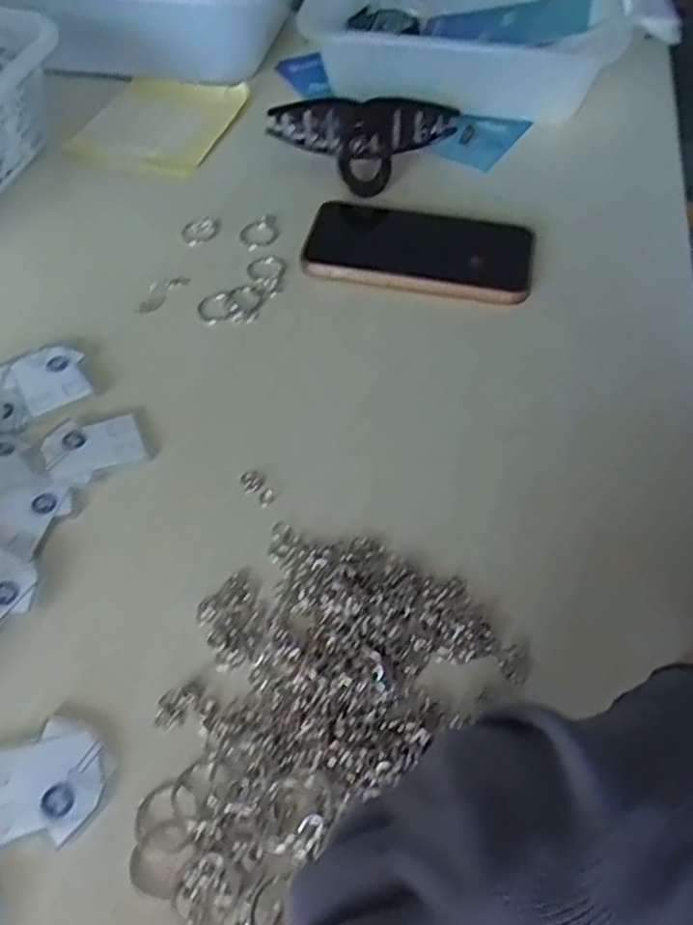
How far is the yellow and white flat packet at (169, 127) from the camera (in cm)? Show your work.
Endpoints: (68, 149), (249, 89)
Actual size ≈ 15.9 cm
Size in pixels = √((249 - 68)² + (149 - 89)²) = 191 px
Focal length ≈ 710 px
Distance from the camera = focal length × actual size / size in pixels = 710 × 15.9 / 191 = 59.1 cm
